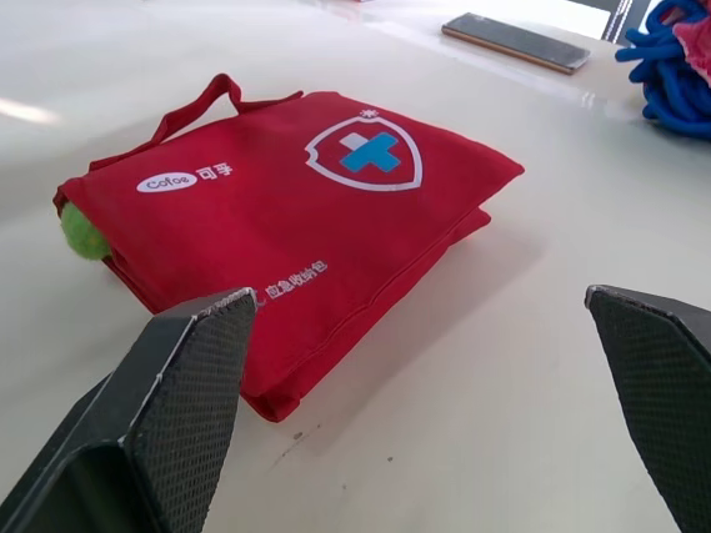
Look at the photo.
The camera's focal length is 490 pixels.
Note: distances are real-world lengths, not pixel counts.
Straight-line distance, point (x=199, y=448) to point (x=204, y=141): 22.1 centimeters.
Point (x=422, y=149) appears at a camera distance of 26.1 centimeters.
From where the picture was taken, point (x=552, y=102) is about 43.5 centimeters away.
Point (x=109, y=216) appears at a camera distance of 21.9 centimeters.
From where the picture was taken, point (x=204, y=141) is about 26.3 centimeters away.
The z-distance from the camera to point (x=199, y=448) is 7.2 centimeters.
